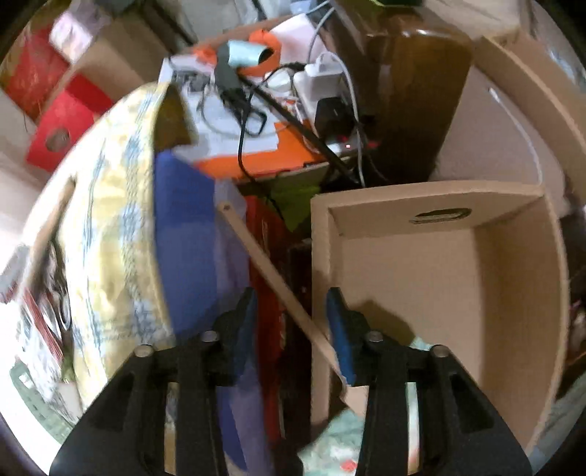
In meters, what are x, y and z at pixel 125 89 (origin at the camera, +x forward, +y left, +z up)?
(0.365, 0.424, 0.373)

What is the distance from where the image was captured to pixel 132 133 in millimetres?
103

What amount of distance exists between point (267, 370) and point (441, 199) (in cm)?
20.6

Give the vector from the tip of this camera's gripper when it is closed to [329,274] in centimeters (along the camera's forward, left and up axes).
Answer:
(1.8, -2.6, 0.9)

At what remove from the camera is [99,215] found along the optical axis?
0.282 ft

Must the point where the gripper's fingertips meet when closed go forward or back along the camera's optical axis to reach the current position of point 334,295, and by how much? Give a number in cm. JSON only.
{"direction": "back", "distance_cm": 2.3}

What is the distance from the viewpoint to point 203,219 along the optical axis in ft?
0.404

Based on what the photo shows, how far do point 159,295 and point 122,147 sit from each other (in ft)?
0.304

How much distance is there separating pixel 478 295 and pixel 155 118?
0.349 meters

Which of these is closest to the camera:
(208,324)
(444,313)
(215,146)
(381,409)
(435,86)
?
(381,409)

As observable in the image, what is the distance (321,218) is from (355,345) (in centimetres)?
10.3

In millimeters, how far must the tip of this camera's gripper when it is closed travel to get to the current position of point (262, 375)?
89

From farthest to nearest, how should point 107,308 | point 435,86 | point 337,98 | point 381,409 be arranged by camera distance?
point 337,98
point 435,86
point 107,308
point 381,409

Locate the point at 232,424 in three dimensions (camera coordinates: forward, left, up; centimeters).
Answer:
(9.6, 3.5, -11.3)

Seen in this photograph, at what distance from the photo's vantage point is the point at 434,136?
19.5 cm

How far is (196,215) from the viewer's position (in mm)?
119

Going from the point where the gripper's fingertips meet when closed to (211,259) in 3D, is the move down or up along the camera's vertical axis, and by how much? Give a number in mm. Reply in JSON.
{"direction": "up", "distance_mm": 21}

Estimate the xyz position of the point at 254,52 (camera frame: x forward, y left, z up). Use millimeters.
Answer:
(325, 70, 353)

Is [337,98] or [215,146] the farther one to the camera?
[215,146]

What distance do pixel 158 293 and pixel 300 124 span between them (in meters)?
0.295

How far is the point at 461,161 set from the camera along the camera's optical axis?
226mm

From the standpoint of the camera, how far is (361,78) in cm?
18.3

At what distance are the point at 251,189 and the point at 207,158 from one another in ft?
0.289

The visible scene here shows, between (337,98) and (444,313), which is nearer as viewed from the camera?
(444,313)

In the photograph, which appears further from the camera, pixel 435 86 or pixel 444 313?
pixel 444 313

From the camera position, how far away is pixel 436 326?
200 mm

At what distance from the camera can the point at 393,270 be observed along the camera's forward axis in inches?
9.18
